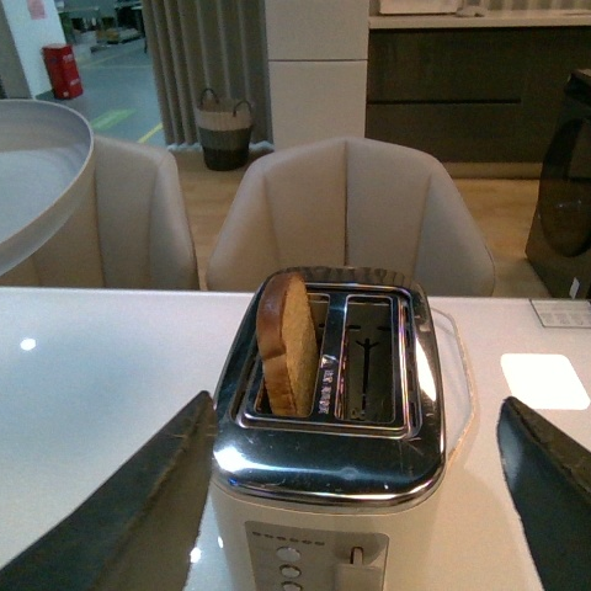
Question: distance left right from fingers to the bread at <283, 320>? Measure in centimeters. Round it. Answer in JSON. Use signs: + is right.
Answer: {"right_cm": -3}

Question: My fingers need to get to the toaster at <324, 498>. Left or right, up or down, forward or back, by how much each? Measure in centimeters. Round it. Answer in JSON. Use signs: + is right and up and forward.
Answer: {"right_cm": 0, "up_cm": -15, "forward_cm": 10}

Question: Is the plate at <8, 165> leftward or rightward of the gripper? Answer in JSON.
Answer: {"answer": "left"}

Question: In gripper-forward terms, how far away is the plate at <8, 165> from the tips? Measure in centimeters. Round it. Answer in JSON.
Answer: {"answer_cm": 25}

